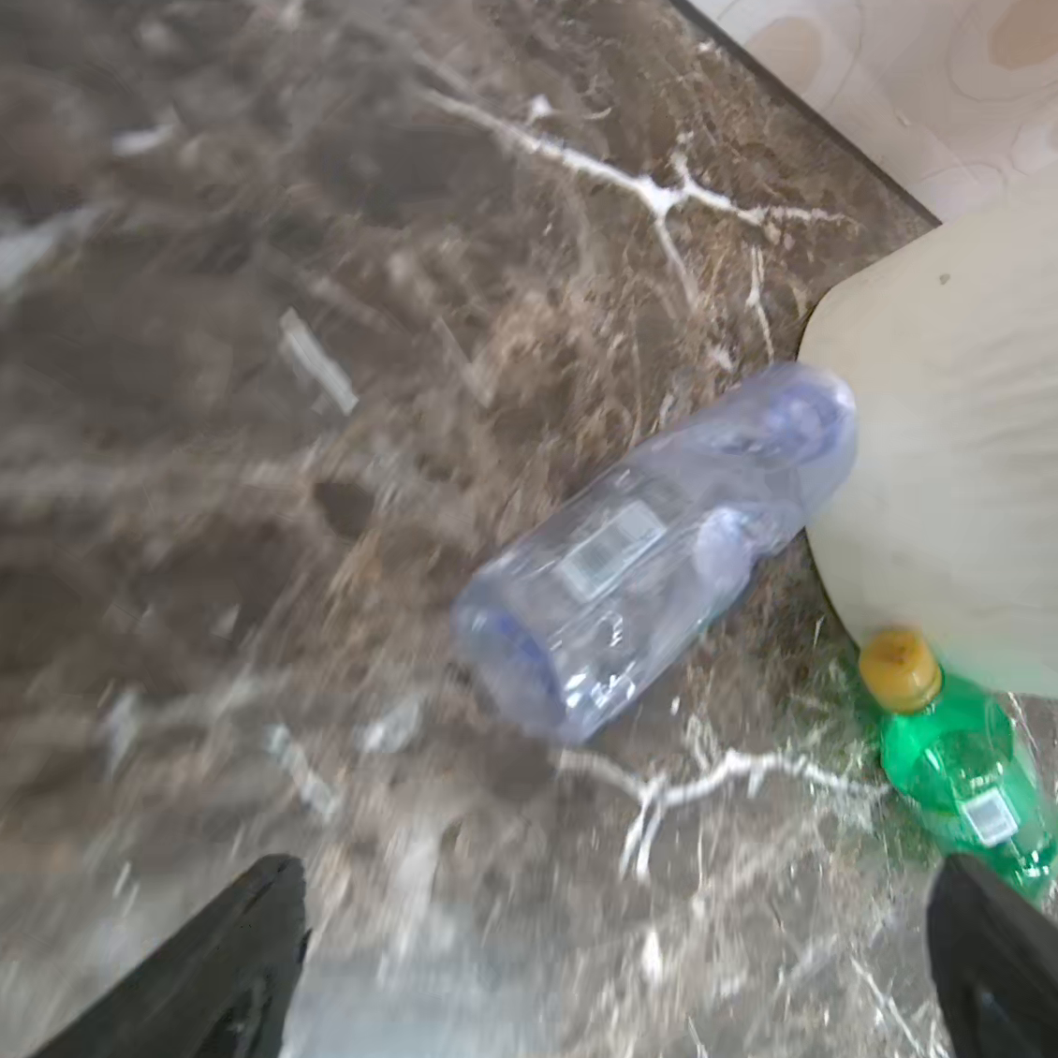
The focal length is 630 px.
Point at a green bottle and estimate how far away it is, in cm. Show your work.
Position in the image: (962, 771)
Opposite edges: (909, 803), (1014, 728)
Span in pixels = sqrt((1014 - 909)**2 + (803 - 728)**2) = 129 px
Physical span ~ 5.6 cm
Depth = focal length * physical span / span in pixels = 630 * 5.6 / 129 = 27.3 cm
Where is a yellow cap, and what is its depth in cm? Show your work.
Position in the image: (899, 669)
Opposite edges: (871, 690), (930, 651)
Span in pixels = sqrt((930 - 871)**2 + (690 - 651)**2) = 71 px
Physical span ~ 3.0 cm
Depth = focal length * physical span / span in pixels = 630 * 3.0 / 71 = 26.6 cm
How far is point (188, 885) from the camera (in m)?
0.13
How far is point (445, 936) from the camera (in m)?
0.17
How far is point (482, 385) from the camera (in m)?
0.20
